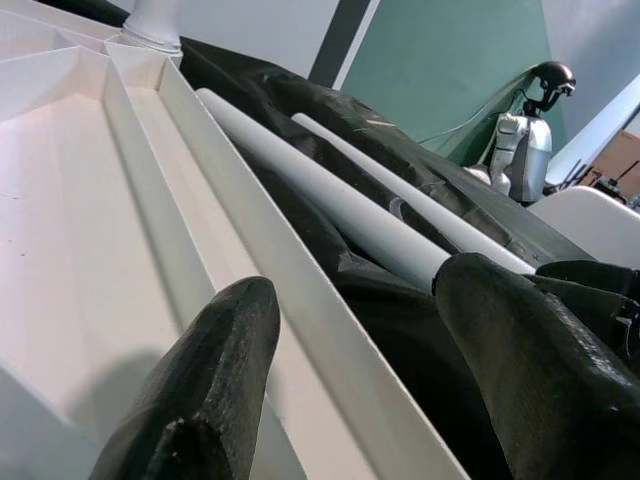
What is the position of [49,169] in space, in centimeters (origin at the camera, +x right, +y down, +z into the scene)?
(-12.5, -3.2, 18.4)

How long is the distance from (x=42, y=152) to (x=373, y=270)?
6.61 inches

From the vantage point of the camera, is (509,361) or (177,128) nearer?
(509,361)

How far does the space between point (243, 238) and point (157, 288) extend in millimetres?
60

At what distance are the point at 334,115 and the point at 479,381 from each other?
40.2cm

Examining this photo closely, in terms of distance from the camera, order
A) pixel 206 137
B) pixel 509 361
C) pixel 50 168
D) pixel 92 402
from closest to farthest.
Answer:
pixel 509 361, pixel 92 402, pixel 50 168, pixel 206 137

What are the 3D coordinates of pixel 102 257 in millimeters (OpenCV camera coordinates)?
(-85, 6, 156)

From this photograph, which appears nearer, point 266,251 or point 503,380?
point 503,380

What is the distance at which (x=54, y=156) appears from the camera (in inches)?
7.65

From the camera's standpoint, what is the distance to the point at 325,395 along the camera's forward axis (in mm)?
153

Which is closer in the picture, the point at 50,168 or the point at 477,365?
the point at 477,365

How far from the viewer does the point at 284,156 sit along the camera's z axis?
11.01 inches

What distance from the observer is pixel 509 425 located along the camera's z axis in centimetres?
7.4

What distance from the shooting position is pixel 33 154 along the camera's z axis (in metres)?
0.188

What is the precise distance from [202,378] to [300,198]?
0.193 m

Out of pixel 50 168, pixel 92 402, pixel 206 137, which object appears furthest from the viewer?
pixel 206 137

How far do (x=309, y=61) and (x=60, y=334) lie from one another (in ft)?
2.654

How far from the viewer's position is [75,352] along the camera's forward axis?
0.395 feet

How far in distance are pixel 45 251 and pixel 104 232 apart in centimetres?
2.5

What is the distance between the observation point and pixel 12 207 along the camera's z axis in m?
0.155

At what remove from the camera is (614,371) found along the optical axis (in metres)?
0.061

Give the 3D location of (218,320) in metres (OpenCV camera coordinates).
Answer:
(-0.019, 0.015, 0.075)

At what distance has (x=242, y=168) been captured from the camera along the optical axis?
225 mm
